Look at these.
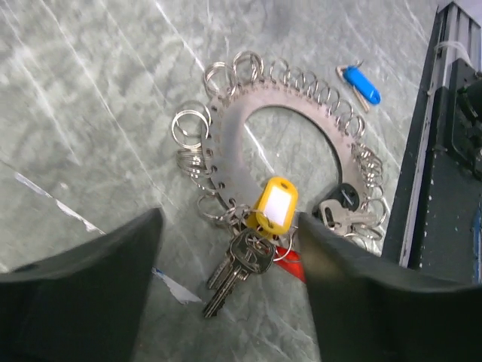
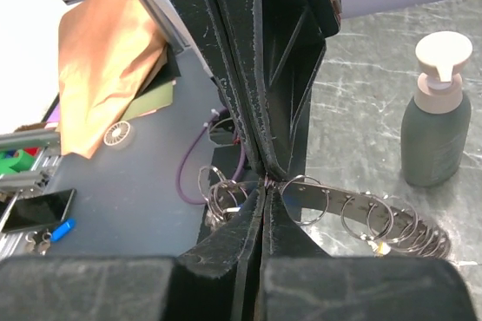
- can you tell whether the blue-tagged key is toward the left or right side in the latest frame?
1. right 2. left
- 2
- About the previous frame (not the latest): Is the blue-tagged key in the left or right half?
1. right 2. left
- 1
